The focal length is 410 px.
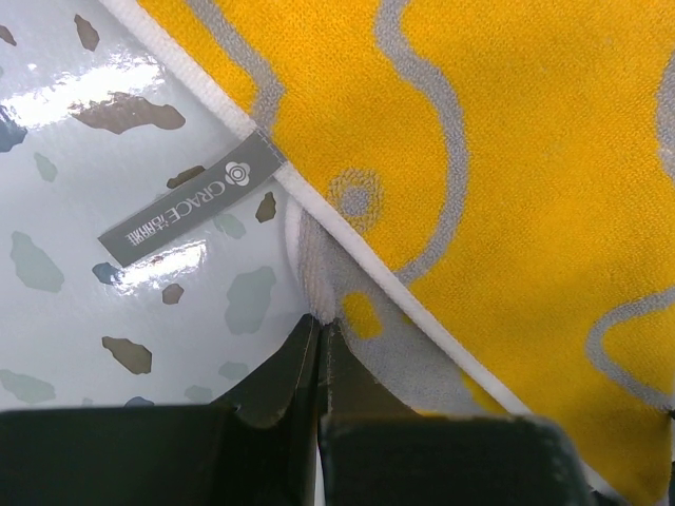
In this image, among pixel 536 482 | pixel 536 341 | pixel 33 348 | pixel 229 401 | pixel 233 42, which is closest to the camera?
pixel 536 482

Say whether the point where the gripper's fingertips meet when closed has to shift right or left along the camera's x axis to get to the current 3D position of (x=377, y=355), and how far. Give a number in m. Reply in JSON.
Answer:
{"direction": "right", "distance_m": 0.021}

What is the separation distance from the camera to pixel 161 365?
0.485 feet

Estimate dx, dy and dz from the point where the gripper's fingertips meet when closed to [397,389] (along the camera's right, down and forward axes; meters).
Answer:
(0.029, 0.029, 0.016)

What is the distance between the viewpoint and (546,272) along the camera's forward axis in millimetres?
147

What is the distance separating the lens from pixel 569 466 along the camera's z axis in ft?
0.103

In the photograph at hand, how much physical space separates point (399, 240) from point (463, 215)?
0.023m

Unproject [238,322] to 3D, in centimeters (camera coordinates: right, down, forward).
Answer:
(-3.8, 2.3, 14.7)

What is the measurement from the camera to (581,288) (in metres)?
0.152

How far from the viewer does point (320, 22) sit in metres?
0.116

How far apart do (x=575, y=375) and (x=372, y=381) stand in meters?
0.120

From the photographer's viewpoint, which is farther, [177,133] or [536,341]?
[536,341]

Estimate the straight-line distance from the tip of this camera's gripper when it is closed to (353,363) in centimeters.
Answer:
5.0

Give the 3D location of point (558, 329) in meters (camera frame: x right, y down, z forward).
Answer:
(0.083, 0.028, 0.158)

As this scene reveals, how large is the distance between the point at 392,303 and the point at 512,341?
49 millimetres

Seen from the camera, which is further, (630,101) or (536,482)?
(630,101)

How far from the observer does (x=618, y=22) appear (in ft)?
0.407

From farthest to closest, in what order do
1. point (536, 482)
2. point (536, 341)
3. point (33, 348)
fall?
point (536, 341) → point (33, 348) → point (536, 482)

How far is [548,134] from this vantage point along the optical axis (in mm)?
133

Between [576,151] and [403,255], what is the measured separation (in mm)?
67

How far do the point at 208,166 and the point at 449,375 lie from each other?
120 mm

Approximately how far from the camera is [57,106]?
0.116 m

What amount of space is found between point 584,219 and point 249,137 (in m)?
0.117

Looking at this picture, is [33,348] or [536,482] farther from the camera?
[33,348]

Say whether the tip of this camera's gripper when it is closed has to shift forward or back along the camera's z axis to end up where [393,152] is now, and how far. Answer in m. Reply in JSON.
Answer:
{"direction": "back", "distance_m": 0.018}

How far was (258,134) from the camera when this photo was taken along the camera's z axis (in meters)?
0.125

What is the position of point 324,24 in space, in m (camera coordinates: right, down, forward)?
(-0.006, -0.066, 0.116)
